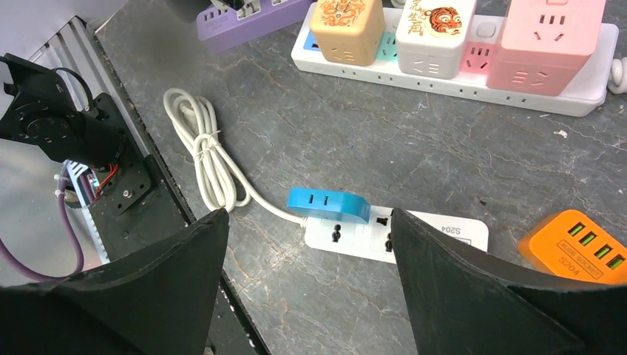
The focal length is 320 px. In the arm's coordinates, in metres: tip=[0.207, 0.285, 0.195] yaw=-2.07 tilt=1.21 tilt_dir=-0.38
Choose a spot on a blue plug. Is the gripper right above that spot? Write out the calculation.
Blue plug: at (327, 205)
Spot straight below the gripper: (360, 246)
Error right in the image ≈ -0.015 m
Error up in the image ≈ 0.026 m
Image right, in the arm's axes = (cos(yaw), sin(yaw)) = (cos(-2.07), sin(-2.07)) = (-0.479, -0.878)
Image up, in the arm's axes = (-sin(yaw), cos(yaw)) = (0.878, -0.479)
Move = error right × image right + error up × image up = -0.015 × (-0.479, -0.878) + 0.026 × (0.878, -0.479) = (0.030, 0.001) m
Goal = tip + move = (0.207, 0.285) + (0.030, 0.001) = (0.237, 0.286) m
Distance to move = √(0.030² + 0.001²) = 0.030 m
Lined up (within 0.02 m)? 0.030 ≥ 0.02, so no
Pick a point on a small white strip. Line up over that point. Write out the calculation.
Small white strip: at (358, 237)
Spot straight below the gripper: (360, 246)
Error right in the image ≈ -0.002 m
Error up in the image ≈ 0.008 m
Image right, in the arm's axes = (cos(yaw), sin(yaw)) = (cos(-2.07), sin(-2.07)) = (-0.479, -0.878)
Image up, in the arm's axes = (-sin(yaw), cos(yaw)) = (0.878, -0.479)
Move = error right × image right + error up × image up = -0.002 × (-0.479, -0.878) + 0.008 × (0.878, -0.479) = (0.008, -0.002) m
Goal = tip + move = (0.207, 0.285) + (0.008, -0.002) = (0.215, 0.283) m
Distance to move = √(0.008² + (-0.002)²) = 0.008 m
Lined up before moving (within 0.02 m)? 0.008 < 0.02, so yes
